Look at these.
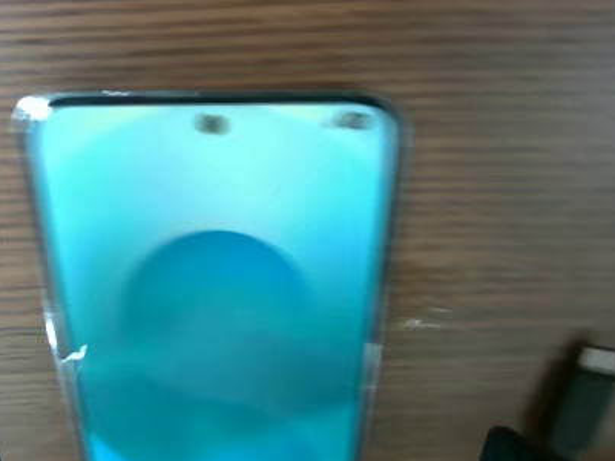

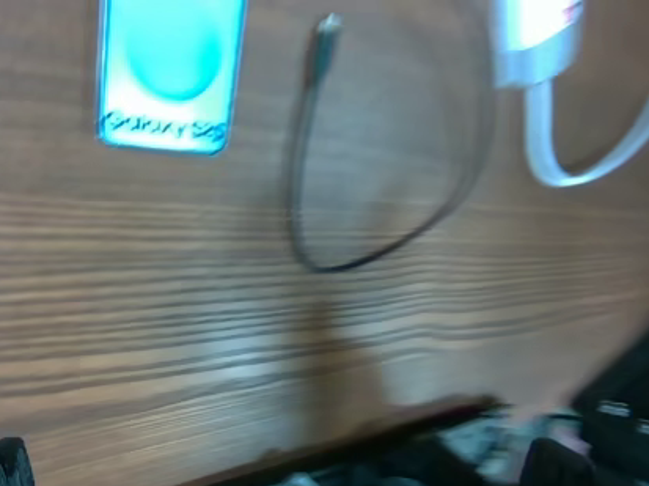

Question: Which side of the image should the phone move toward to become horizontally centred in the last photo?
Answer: Right.

